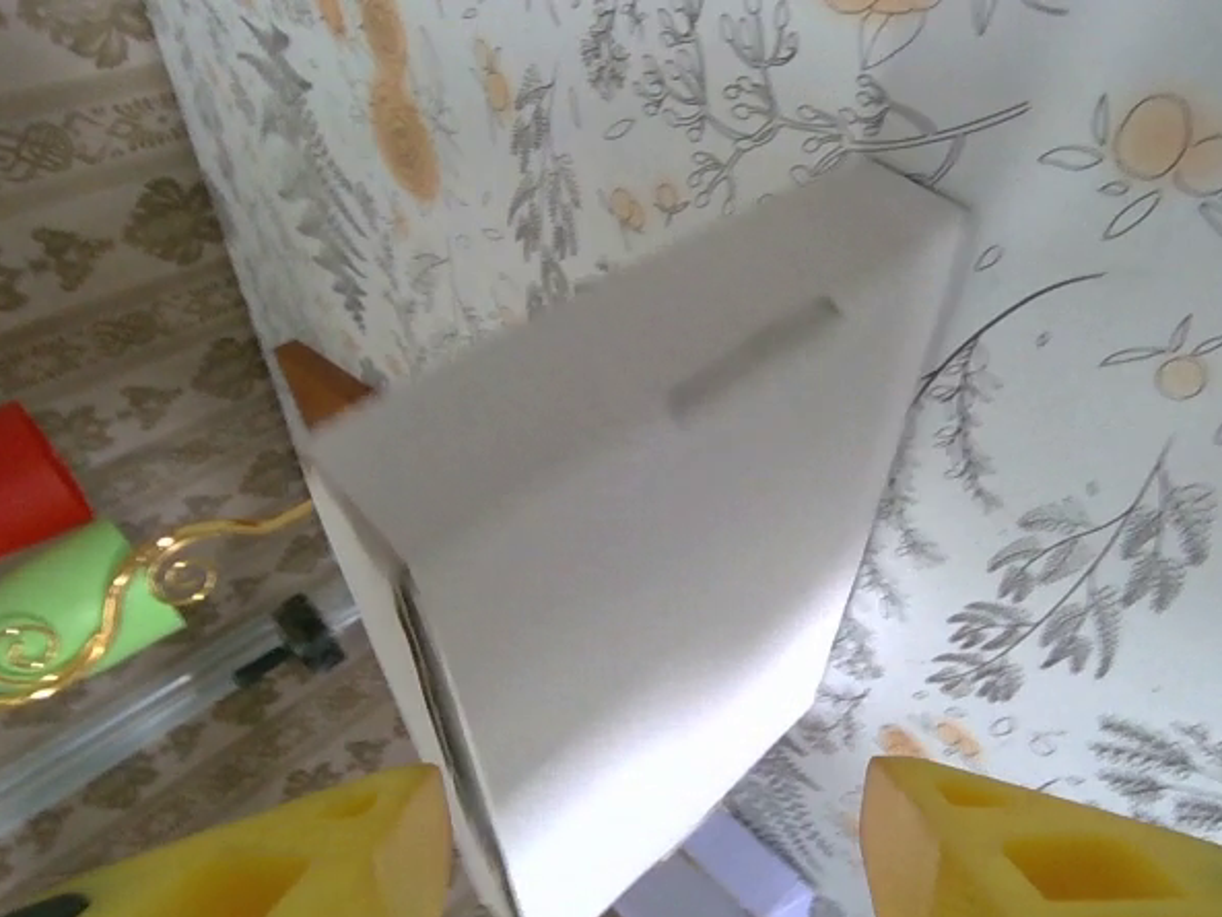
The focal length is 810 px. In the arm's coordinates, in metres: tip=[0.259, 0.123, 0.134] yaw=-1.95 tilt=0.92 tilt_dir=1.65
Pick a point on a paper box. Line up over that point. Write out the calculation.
Paper box: pixel (621, 503)
Where the gripper would land: (1145, 371)
Gap right in the image ≈ -0.035 m
Gap up in the image ≈ 0.005 m, ignoring height (the point only appears below the landing spot because of the viewpoint)
Image right, in the arm's axes = (cos(yaw), sin(yaw)) = (cos(-1.95), sin(-1.95)) = (-0.370, -0.929)
Image up, in the arm's axes = (-sin(yaw), cos(yaw)) = (0.929, -0.370)
Move = gap right × image right + gap up × image up = -0.035 × (-0.370, -0.929) + 0.005 × (0.929, -0.370) = (0.018, 0.031) m
Target = tip + move = (0.259, 0.123) + (0.018, 0.031) = (0.277, 0.154) m
Distance to move = √(0.018² + 0.031²) = 0.036 m
Lined up before moving (within 0.02 m)? 0.036 ≥ 0.02, so no
